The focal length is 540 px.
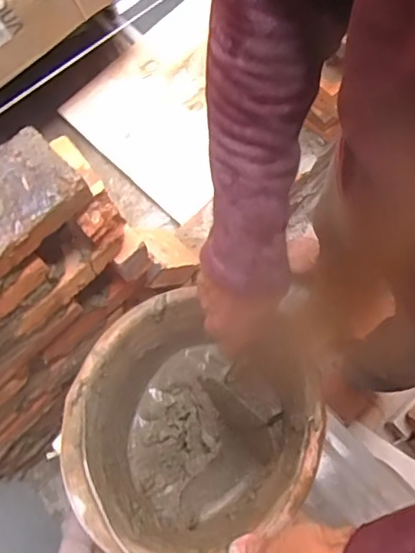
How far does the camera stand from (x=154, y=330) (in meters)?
0.64

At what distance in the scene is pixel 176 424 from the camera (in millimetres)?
686

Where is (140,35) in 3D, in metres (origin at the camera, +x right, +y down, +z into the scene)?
(-0.178, -0.629, 1.344)

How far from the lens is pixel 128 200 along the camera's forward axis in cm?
126.8

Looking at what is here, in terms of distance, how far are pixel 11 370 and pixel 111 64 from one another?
0.86 meters

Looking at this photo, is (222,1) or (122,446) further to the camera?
(122,446)

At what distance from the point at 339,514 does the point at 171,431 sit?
0.774 feet

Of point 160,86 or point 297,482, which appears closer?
point 297,482

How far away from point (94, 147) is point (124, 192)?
0.13 meters

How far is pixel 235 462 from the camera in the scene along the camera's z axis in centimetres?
68.2

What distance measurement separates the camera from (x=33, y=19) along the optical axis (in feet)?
3.15

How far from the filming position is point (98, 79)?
1.33 metres

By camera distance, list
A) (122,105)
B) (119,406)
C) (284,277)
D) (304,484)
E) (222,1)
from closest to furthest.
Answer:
(222,1) < (284,277) < (304,484) < (119,406) < (122,105)

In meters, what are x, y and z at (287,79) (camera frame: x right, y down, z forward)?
(0.054, -0.133, 0.347)

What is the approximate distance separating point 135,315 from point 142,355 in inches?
2.25

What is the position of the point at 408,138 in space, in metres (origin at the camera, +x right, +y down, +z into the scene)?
(0.107, -0.073, 0.274)

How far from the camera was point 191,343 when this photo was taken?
685 mm

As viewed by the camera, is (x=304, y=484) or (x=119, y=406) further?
(x=119, y=406)

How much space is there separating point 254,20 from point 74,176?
0.31 metres

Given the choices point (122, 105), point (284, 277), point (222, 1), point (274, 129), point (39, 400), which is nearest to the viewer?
point (222, 1)

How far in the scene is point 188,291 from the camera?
2.047 feet

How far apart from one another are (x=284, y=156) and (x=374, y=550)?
0.28 meters

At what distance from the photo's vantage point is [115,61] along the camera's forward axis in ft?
4.39
